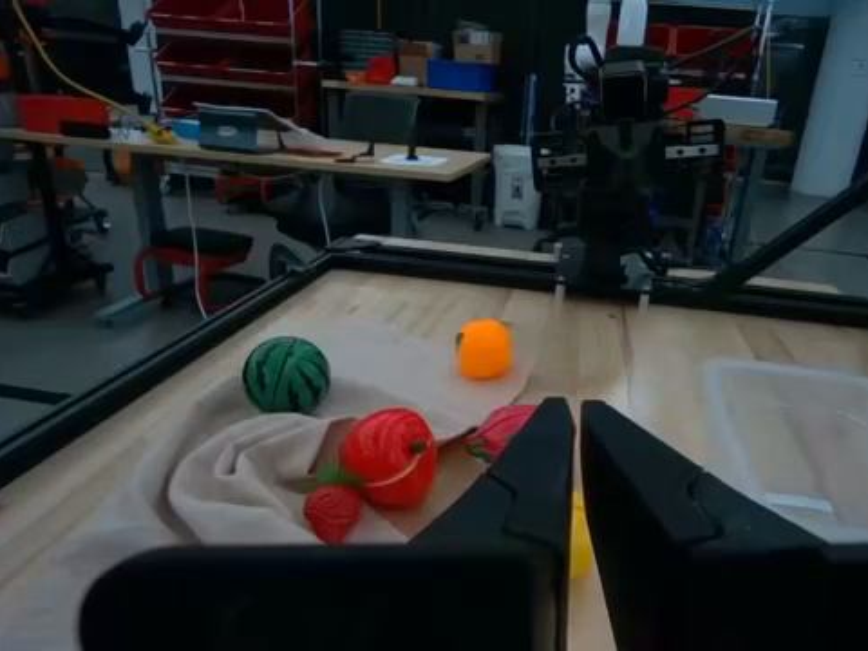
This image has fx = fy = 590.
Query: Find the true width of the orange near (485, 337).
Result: approx. 4.6 centimeters
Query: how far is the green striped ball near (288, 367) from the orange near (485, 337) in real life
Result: approx. 16.7 centimeters
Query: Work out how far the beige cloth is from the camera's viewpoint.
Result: approx. 32.7 centimeters
